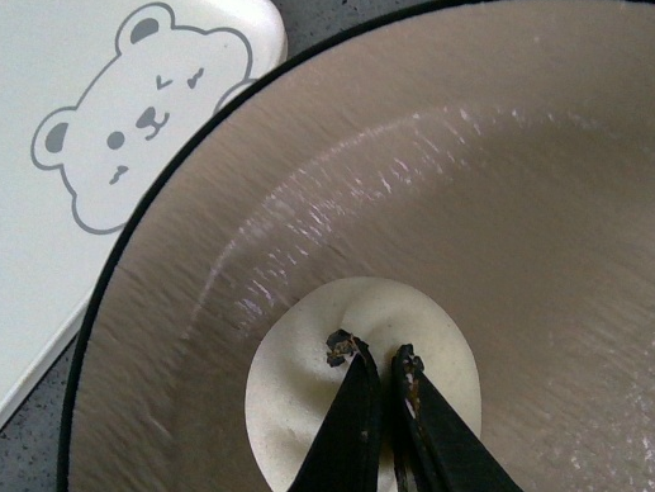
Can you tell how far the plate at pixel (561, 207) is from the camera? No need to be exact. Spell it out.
Fourteen centimetres
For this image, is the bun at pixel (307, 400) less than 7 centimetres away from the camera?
No
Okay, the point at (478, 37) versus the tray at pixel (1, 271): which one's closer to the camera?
The point at (478, 37)
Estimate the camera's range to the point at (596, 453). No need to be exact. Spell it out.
Twelve centimetres
